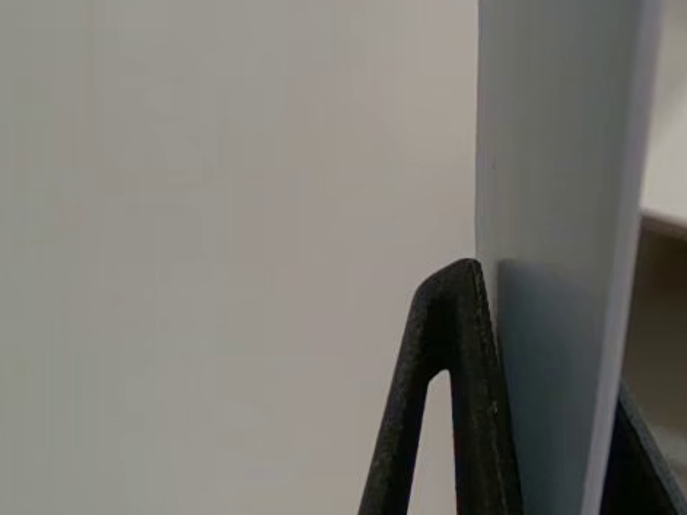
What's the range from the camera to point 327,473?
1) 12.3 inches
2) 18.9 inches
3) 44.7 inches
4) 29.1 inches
4
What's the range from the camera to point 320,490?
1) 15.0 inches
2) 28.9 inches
2
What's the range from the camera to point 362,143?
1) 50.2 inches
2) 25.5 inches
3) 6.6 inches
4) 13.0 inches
2
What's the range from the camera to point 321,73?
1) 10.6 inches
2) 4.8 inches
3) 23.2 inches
3
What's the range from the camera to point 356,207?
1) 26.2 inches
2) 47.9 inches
1
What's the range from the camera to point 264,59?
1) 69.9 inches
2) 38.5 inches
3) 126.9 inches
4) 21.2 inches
4
